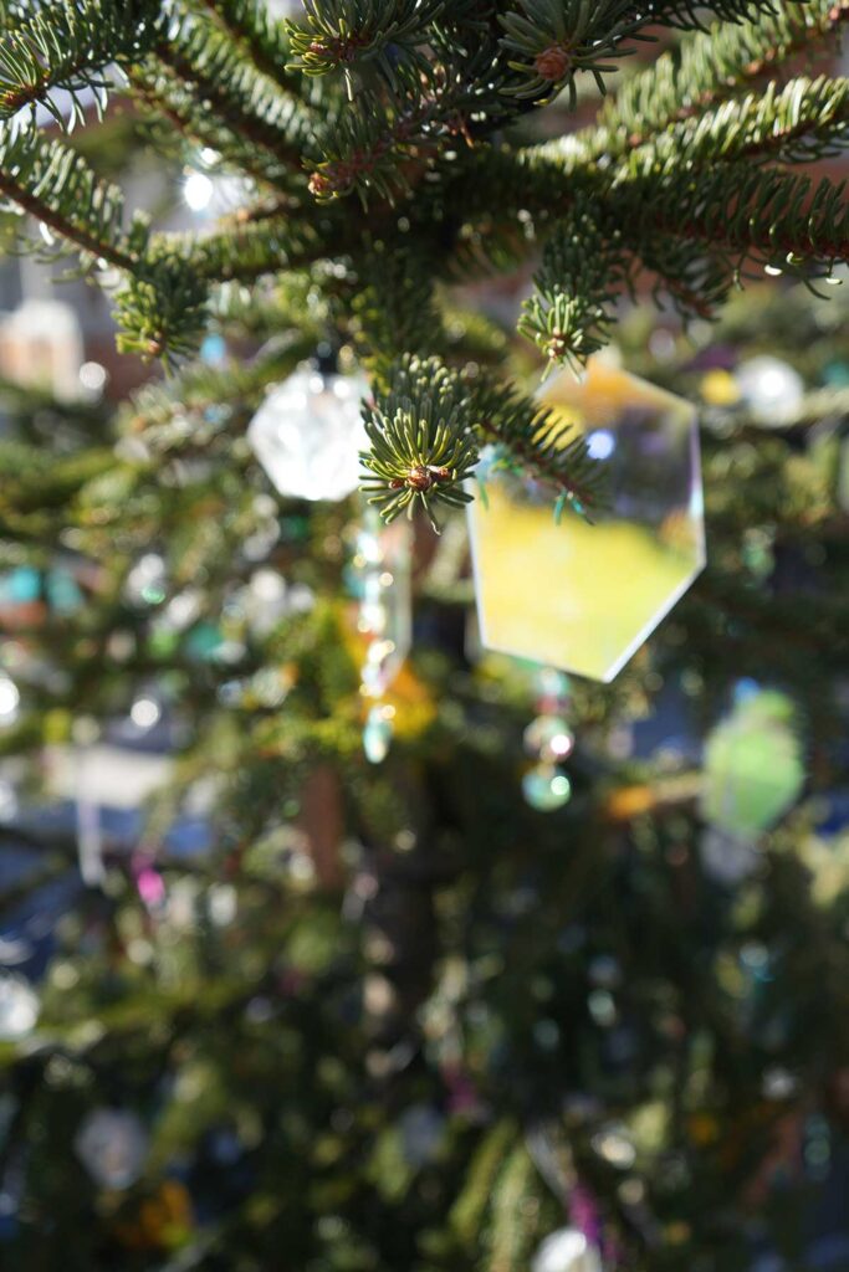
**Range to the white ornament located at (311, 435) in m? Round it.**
about 0.54 m

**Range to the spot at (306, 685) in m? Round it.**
about 0.65 m

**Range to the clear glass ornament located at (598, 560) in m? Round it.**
about 0.50 m

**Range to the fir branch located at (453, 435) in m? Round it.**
about 0.40 m

